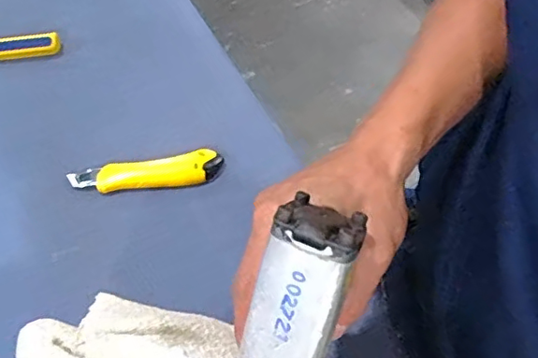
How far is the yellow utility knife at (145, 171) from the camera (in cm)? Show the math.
Opposite edges: (72, 187), (224, 162)
Actual size across the view: about 16.8 cm
Size in pixels = sqrt((224 - 72)^2 + (187 - 162)^2) = 154 px
Focal length: about 560 px
Distance = focal length * actual size / size in pixels = 560 * 16.8 / 154 = 61.1 cm
